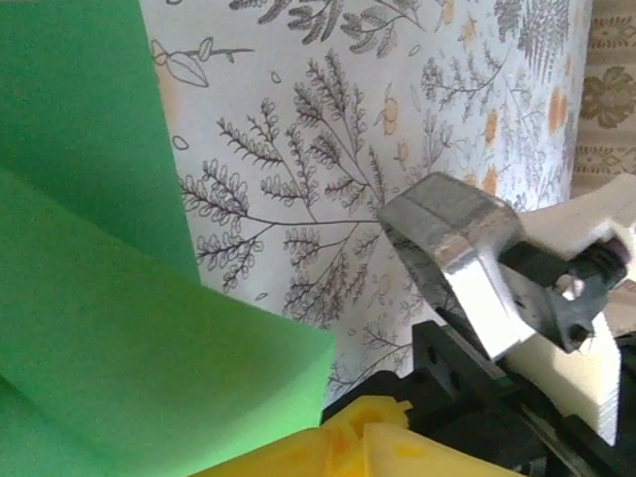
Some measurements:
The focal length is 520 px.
sensor-to-silver bracket at (462, 255) distance: 0.12 metres
depth to the spot at (202, 75): 0.12 metres
the spot at (292, 87) depth estimate: 0.15 metres
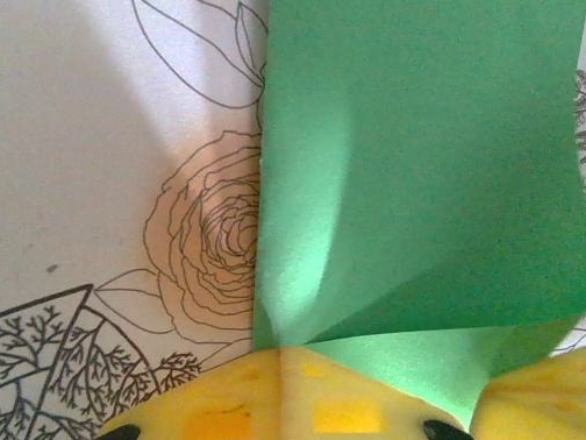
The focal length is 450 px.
sensor-to-spot at (517, 306) distance: 0.13 metres
depth to the spot at (141, 339): 0.08 metres
the spot at (497, 129) depth estimate: 0.11 metres
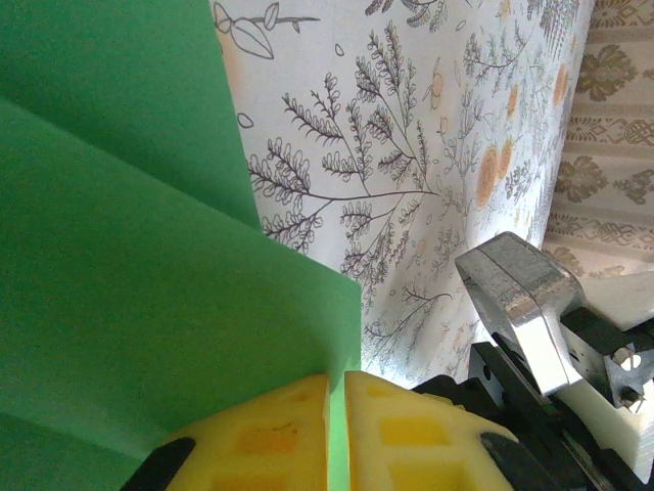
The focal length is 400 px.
sensor-to-green paper at (133, 286) distance: 0.06 metres
depth to the spot at (199, 474): 0.06 metres
the spot at (631, 18) depth estimate: 0.48 metres
